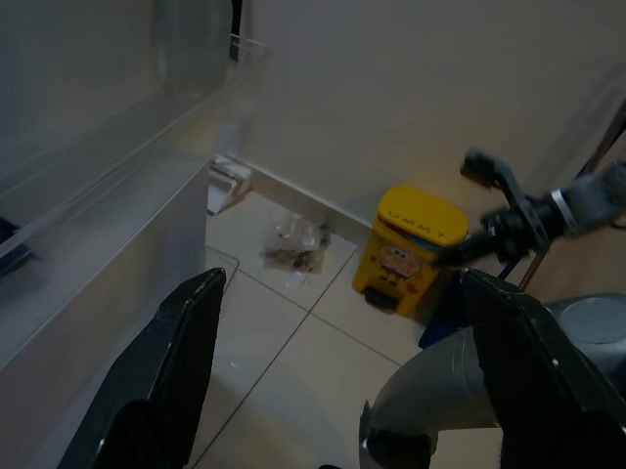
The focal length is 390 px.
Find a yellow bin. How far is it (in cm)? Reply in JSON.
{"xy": [416, 224], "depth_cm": 97.2}
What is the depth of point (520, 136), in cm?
90.3
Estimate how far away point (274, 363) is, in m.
0.948
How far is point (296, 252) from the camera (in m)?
1.179
